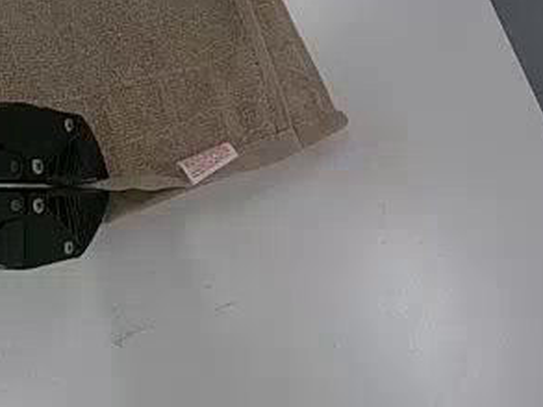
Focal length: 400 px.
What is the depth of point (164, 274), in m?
0.207
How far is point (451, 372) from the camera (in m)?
0.232
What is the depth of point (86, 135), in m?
0.184
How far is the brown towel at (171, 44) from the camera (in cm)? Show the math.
Physical size ≈ 17.0 cm
Endpoints: (7, 99), (285, 6)
Size in pixels = √((285 − 7)² + (99 − 6)²) = 293 px
Distance = focal length × physical size / size in pixels = 400 × 17.0 / 293 = 23.2 cm
